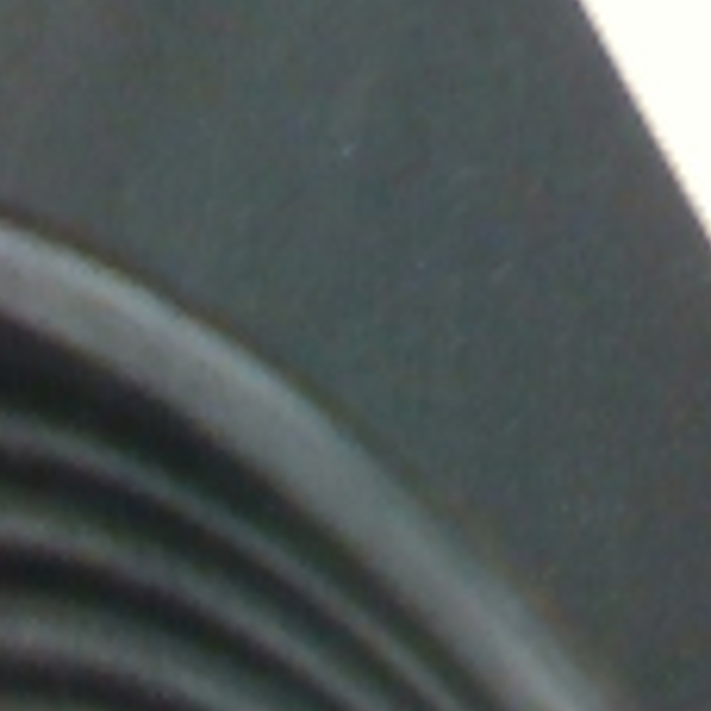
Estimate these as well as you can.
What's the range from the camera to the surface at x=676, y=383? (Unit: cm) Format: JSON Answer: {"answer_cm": 38.1}
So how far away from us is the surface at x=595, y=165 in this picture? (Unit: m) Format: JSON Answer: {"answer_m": 0.398}
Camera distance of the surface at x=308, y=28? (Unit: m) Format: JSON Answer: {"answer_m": 0.429}
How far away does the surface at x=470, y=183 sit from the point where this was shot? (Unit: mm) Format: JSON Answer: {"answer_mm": 408}
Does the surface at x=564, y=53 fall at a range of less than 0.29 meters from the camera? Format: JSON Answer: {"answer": false}
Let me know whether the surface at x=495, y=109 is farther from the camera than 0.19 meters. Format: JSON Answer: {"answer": true}
